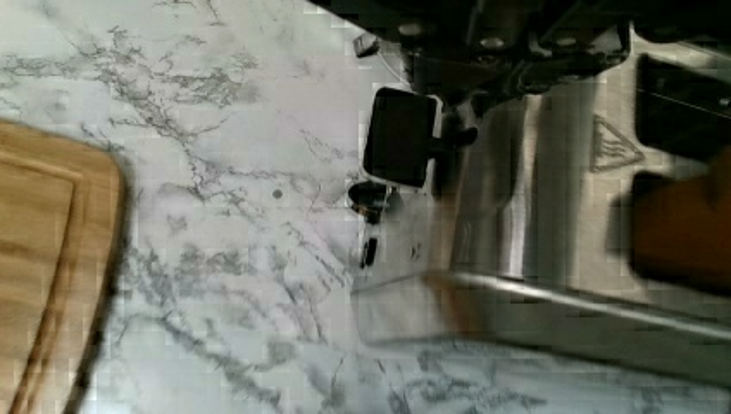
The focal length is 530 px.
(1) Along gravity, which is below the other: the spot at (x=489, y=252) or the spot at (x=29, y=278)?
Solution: spot at (x=29, y=278)
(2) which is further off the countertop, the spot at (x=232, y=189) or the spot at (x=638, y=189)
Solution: spot at (x=638, y=189)
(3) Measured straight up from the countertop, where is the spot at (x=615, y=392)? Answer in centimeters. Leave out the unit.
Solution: 0.0
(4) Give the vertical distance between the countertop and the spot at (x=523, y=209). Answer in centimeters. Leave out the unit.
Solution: 18.0
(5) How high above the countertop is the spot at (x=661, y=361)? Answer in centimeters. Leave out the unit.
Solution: 18.0
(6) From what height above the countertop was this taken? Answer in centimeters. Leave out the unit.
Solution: 34.6
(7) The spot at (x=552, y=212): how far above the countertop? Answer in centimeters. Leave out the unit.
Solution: 18.4
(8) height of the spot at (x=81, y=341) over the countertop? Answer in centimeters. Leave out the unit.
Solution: 1.8
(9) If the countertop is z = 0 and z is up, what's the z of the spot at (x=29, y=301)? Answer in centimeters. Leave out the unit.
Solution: 1.8
